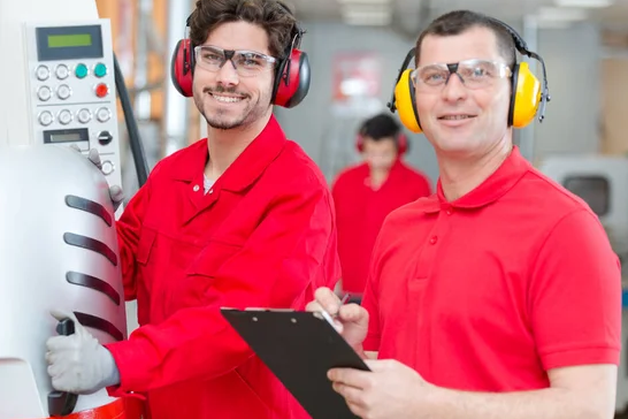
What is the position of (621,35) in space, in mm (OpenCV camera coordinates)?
(5152, -2918, 15740)

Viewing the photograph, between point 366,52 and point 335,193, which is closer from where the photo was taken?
point 335,193

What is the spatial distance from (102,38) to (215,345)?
96cm

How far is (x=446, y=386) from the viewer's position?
4.81 ft

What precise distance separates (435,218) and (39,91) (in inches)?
43.6

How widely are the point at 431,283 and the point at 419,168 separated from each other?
14.4m

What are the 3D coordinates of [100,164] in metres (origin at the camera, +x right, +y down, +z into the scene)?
(-0.48, -0.10, 2.12)

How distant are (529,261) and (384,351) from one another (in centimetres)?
33

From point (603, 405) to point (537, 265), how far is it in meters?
0.22

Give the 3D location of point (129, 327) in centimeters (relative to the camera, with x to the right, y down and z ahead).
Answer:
(-57, 36, 291)

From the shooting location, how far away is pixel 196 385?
6.27 ft

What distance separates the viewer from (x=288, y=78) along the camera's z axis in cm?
196

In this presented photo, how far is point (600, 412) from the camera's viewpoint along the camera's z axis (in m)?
1.31

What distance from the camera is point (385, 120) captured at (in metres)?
5.57

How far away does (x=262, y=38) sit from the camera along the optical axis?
1900mm

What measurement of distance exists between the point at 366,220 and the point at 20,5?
11.0ft

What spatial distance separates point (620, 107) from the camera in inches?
613

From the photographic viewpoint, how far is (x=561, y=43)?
51.2ft

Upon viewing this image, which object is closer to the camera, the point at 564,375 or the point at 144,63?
the point at 564,375

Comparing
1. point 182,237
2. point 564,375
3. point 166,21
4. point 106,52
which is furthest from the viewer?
point 166,21

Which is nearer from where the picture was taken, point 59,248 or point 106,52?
point 59,248

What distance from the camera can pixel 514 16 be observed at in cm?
1521

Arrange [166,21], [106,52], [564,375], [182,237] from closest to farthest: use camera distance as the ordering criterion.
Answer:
[564,375] → [182,237] → [106,52] → [166,21]
